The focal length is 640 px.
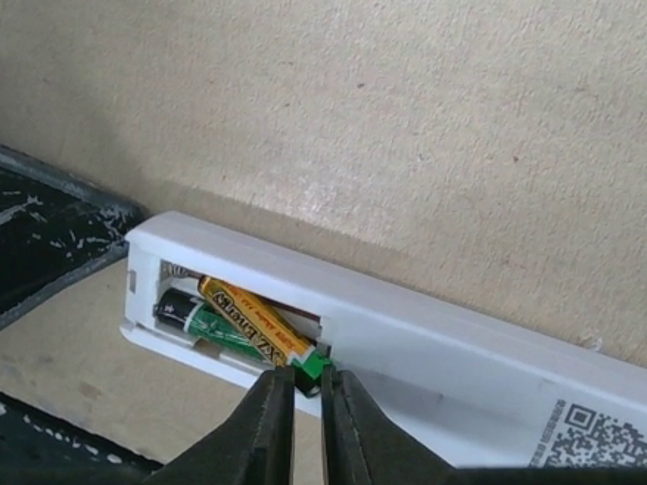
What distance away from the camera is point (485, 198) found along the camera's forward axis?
0.153 metres

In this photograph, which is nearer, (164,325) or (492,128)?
(492,128)

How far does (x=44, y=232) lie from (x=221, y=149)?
0.050 metres

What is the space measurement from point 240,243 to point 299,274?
2.1 centimetres

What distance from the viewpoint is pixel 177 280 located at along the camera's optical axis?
174 millimetres

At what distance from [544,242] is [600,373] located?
32 mm

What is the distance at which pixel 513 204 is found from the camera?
0.496 ft

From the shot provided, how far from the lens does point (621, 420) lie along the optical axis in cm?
13.6

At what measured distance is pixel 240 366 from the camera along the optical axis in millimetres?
169

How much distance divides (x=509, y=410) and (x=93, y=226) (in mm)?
113

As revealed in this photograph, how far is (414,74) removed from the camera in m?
0.149

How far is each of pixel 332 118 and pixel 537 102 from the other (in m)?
0.048

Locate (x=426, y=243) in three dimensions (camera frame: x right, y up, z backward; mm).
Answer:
(26, 0, -162)

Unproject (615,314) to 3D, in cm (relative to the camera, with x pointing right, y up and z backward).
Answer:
(6.9, -1.7, -15.1)

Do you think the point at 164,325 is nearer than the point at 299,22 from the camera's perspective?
No

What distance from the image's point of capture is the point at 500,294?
159 millimetres

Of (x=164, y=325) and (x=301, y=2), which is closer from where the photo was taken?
(x=301, y=2)

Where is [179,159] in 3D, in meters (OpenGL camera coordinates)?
(-0.040, 0.023, -0.179)

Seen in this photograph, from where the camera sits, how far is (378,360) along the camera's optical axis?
0.152m

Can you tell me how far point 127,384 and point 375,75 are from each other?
0.132m

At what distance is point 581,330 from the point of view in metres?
0.155
